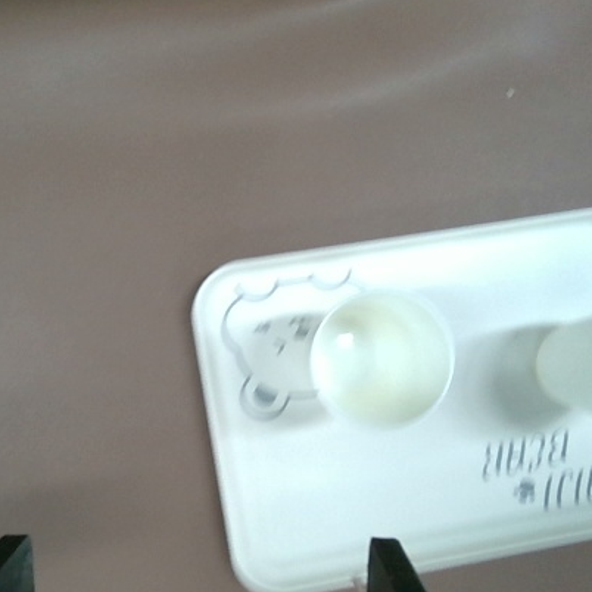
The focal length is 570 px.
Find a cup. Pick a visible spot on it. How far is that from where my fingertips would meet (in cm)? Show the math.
Where the fingertips would meet: at (200, 568), depth: about 16.4 cm
Cup: at (383, 346), depth: about 38.4 cm
Ahead = object depth - fingertip depth = 38.4 - 16.4 = 22.0 cm
Right of the fingertips: about 11.0 cm
Down from the fingertips: about -6.6 cm
Straight-line distance = sqrt(ahead^2 + right^2 + down^2) = sqrt(22.0^2 + 11.0^2 + (-6.6)^2) = 25.5 cm
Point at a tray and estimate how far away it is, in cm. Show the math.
Pixel: (504, 471)
Edge pixels: (408, 237), (461, 563)
Span in the image = sqrt((461 - 408)^2 + (563 - 237)^2) = 330 px
Real span: about 22.6 cm
Distance from the camera = focal length * real span / span in the image = 570 * 22.6 / 330 = 39.0 cm
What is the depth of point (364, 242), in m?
0.384
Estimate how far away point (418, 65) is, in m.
0.384
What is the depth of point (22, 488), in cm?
37.2
